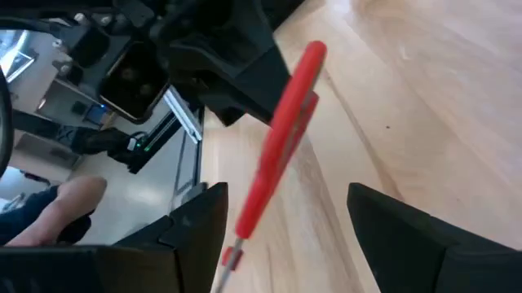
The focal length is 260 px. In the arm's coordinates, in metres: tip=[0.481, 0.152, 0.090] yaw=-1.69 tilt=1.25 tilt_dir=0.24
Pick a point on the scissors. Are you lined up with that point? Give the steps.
Scissors: at (281, 138)
Where the gripper would land, going straight down: (393, 250)
Error right in the picture ≈ 0.008 m (measured parallel to the ground, though from here the point appears left of the landing spot)
Error up in the picture ≈ 0.018 m
Picture right, in the arm's axes = (cos(yaw), sin(yaw)) = (cos(-1.69), sin(-1.69)) = (-0.119, -0.993)
Picture up, in the arm's axes = (-sin(yaw), cos(yaw)) = (0.993, -0.119)
Move = error right · picture right + error up · picture up = 0.008 · (-0.119, -0.993) + 0.018 · (0.993, -0.119) = (0.017, -0.010) m
Target = tip + move = (0.481, 0.152) + (0.017, -0.010) = (0.498, 0.142) m
Length of the move = √(0.017² + (-0.010)²) = 0.01972 m
Lined up (within 0.02 m)? 0.01972 < 0.02, so yes
